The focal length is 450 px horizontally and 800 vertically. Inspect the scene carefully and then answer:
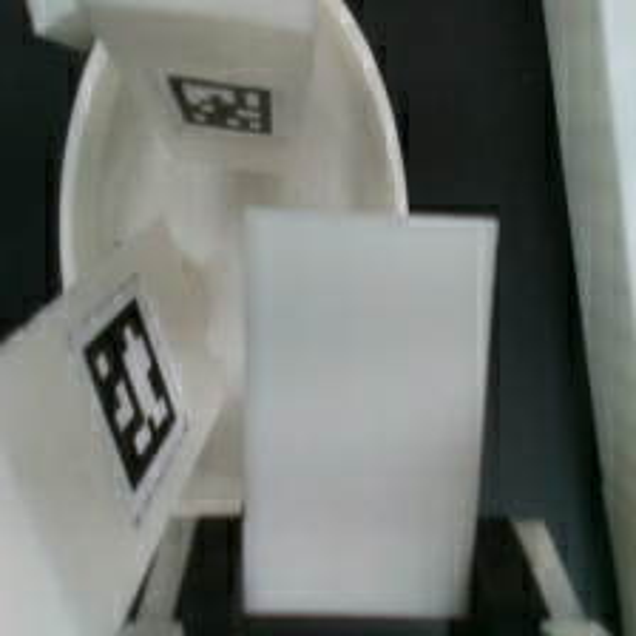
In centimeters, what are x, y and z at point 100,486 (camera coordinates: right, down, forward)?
(-4.4, 1.9, 8.9)

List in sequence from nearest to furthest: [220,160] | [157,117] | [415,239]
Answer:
1. [415,239]
2. [157,117]
3. [220,160]

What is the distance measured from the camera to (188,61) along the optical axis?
0.08 metres

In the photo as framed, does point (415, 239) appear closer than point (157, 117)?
Yes

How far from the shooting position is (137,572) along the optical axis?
93 mm

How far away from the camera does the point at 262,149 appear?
0.379ft

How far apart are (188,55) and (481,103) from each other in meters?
0.12

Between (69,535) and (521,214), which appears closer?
(69,535)

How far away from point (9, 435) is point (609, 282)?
165 mm

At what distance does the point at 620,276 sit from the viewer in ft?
0.47

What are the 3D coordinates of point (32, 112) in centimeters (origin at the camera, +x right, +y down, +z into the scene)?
(-9.7, -3.8, 15.0)

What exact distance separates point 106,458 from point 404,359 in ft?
0.20

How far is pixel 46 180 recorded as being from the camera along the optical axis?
0.502 ft

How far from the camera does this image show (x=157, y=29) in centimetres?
7.1

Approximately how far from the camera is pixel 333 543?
7.5 cm

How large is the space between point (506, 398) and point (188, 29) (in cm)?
14.5

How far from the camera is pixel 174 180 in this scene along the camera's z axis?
0.15 metres

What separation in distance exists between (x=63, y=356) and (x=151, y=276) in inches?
1.32

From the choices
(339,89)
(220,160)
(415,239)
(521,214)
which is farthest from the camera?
(521,214)

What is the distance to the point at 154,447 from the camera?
0.347ft

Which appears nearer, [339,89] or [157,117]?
[157,117]

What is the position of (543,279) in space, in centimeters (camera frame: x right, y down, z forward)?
(8.3, -0.7, 16.9)
